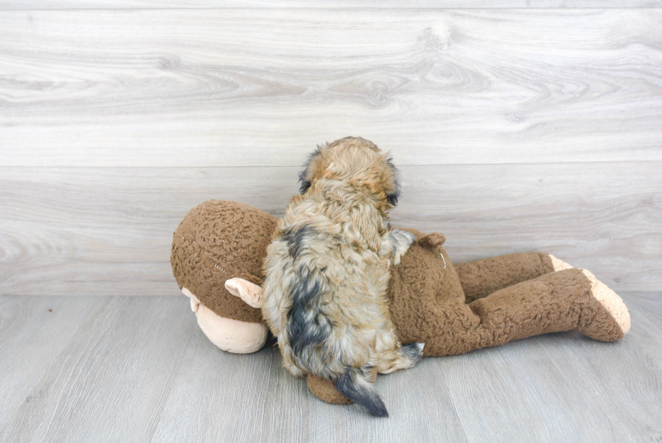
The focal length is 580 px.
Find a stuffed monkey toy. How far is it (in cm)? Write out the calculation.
Location: (413, 291)
Opposite edges: (173, 268), (626, 315)
Apparent size = √((626 − 173)² + (315 − 268)²) = 455 px
Real size ≈ 49.5 cm
Depth = focal length × real size / apparent size = 580 × 49.5 / 455 = 63.1 cm
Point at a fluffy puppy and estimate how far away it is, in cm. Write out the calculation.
Location: (339, 273)
Opposite edges: (339, 389), (341, 139)
Apparent size = √((341 − 339)² + (389 − 139)²) = 250 px
Real size ≈ 24.3 cm
Depth = focal length × real size / apparent size = 580 × 24.3 / 250 = 56.4 cm
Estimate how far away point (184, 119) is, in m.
0.698
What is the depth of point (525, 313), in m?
0.628
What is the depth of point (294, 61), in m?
0.681
